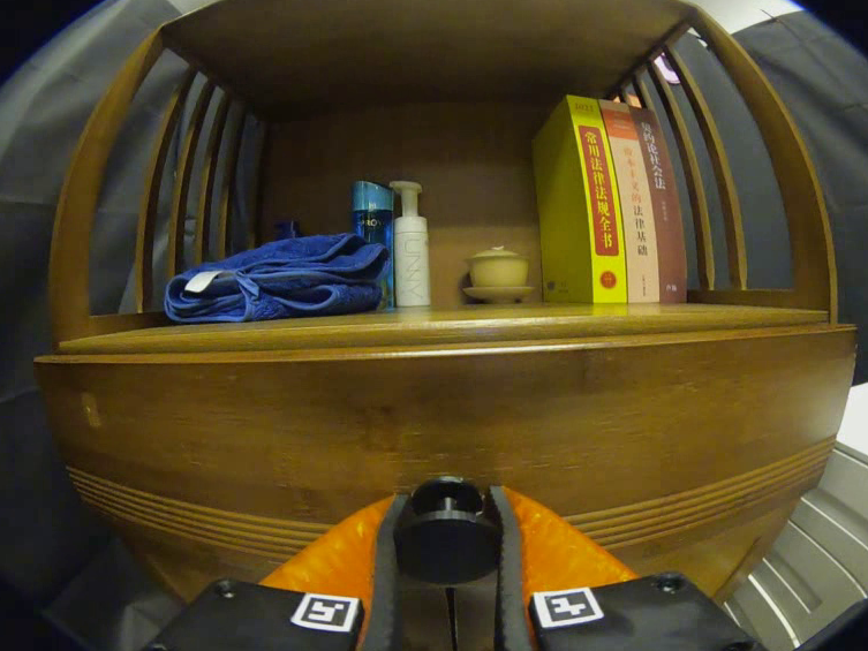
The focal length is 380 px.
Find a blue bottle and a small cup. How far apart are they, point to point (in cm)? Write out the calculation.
Blue bottle: pixel (370, 196), depth ≈ 42.4 cm
Small cup: pixel (498, 267), depth ≈ 43.8 cm
Difference in the image plane ≈ 18.7 cm
Depth difference = 43.8 - 42.4 = 1.4 cm
Distance = √(difference in the image plane² + depth difference²) = √(18.7² + 1.4²) = 18.8 cm
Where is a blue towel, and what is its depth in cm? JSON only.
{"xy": [303, 277], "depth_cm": 25.6}
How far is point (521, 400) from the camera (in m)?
0.166
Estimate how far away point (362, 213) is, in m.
0.425
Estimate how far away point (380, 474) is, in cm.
16.6
